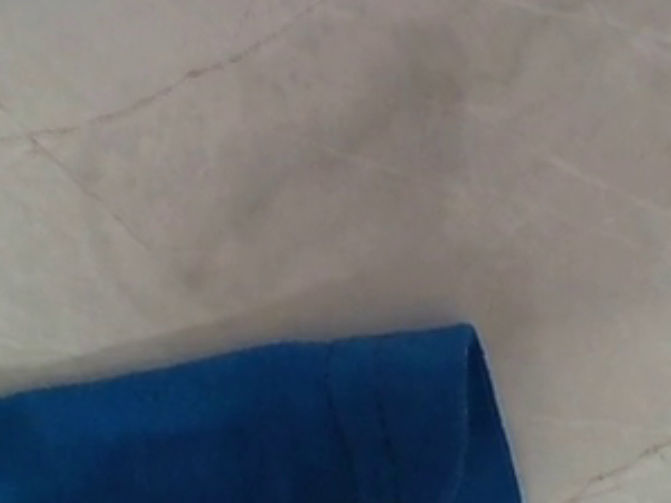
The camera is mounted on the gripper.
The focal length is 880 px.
<question>Please tell me the depth of point column 540, row 293 as seen from the camera. (Unit: cm)</question>
<answer>12 cm</answer>
<question>Please report the distance between the lens and point column 329, row 126. (Unit: cm)</question>
<answer>11 cm</answer>
<question>Depth to point column 549, row 224, please. (Unit: cm)</question>
<answer>12 cm</answer>
<question>Say the depth of point column 408, row 452. (Unit: cm)</question>
<answer>12 cm</answer>
<question>What is the depth value of point column 213, row 222 in cm?</question>
<answer>12 cm</answer>
<question>Say how far point column 329, row 126 is from point column 540, row 293. (Unit: cm)</question>
<answer>4 cm</answer>
<question>How far into the scene is point column 660, row 497, counting from the camera in cm?</question>
<answer>12 cm</answer>
<question>Distance from point column 549, row 224 to point column 213, row 222 in cm?</question>
<answer>4 cm</answer>
